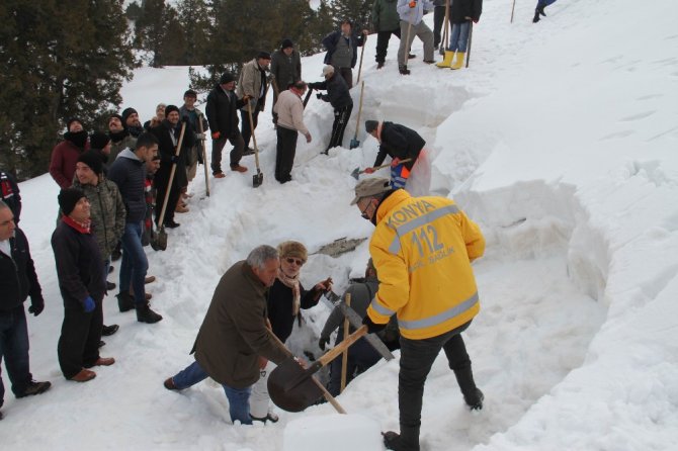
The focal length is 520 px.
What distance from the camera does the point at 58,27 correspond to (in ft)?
45.4

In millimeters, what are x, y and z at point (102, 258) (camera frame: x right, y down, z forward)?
(-2081, 290, 4551)

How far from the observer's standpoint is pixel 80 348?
13.7ft

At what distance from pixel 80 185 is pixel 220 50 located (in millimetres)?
13456

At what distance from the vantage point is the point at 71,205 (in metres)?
3.92

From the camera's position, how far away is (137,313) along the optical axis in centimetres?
521

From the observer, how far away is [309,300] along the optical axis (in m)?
4.48

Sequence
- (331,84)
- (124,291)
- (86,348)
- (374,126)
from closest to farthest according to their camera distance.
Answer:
1. (86,348)
2. (124,291)
3. (374,126)
4. (331,84)

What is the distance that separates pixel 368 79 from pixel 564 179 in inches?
232

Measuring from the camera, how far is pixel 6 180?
5.00m

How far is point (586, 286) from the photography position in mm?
3771

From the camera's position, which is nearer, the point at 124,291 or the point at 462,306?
the point at 462,306

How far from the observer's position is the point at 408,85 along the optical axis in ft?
29.0

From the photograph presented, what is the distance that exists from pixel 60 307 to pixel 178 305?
125 centimetres

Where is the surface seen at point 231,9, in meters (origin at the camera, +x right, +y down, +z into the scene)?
(-3.54, -7.10, 16.97)

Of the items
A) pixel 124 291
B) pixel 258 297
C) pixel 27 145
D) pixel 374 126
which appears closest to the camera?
pixel 258 297

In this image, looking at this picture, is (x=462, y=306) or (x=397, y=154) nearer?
(x=462, y=306)

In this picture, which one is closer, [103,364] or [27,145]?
[103,364]

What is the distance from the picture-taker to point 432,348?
2.91 m

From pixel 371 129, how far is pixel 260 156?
2.61 meters

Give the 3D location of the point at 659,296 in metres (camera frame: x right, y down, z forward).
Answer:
(1.65, 0.37, 2.66)

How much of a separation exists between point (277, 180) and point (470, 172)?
339 centimetres

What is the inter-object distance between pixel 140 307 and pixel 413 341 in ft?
10.8
